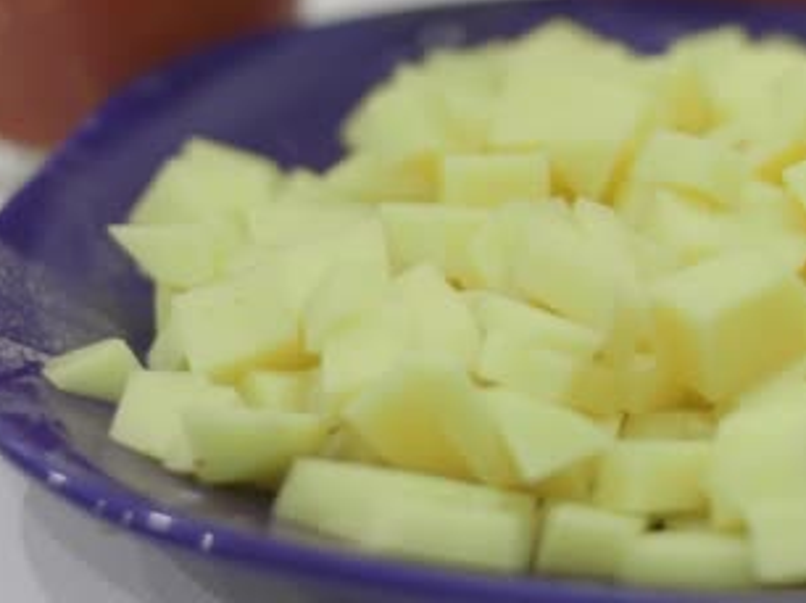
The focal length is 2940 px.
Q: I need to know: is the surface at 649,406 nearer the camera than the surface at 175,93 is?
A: Yes
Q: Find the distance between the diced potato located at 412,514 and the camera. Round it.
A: About 32 centimeters
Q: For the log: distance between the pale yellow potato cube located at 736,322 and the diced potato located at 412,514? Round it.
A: About 5 centimeters
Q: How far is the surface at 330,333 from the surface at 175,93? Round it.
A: About 10 centimeters
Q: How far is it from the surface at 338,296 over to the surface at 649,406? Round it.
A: About 4 centimeters
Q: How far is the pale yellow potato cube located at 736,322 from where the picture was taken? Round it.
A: About 34 centimeters
